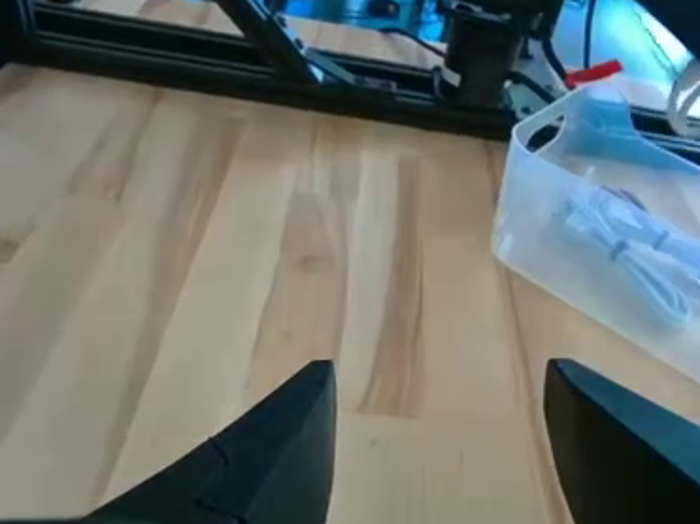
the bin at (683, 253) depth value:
29.4 centimeters
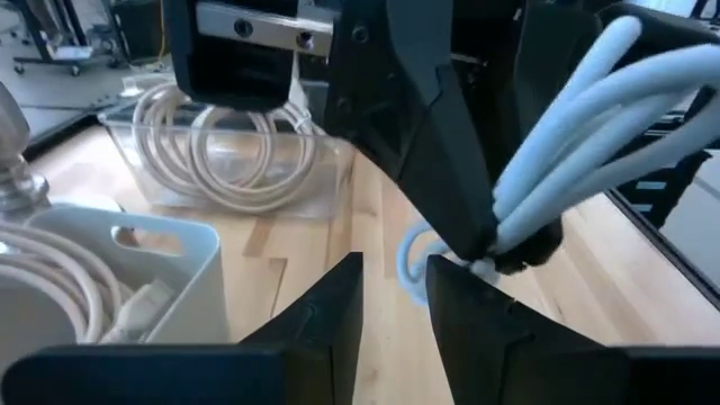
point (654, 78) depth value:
7.1 centimeters
